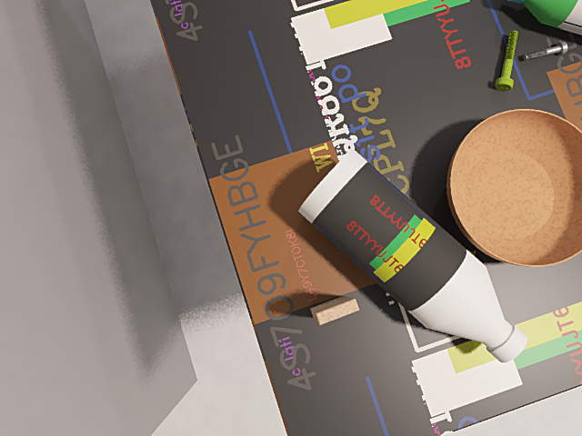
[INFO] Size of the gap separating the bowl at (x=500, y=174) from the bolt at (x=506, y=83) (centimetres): 3.9 centimeters
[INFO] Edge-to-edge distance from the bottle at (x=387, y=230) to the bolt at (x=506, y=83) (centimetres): 14.7 centimeters
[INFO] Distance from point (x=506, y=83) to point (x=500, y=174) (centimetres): 8.4 centimeters
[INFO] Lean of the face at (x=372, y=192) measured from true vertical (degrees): 72°
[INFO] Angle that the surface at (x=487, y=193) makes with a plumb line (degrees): 90°
